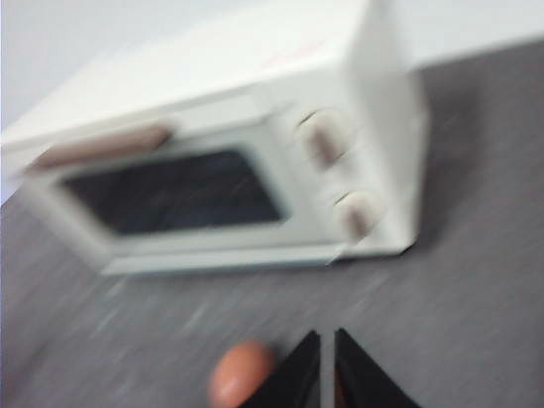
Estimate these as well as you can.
> Please say if the egg @ (240, 374) is on the left or right of the tool.
left
> How much does the wrist need to advance for the fingertips to be even with the egg @ (240, 374)?
about 18 centimeters
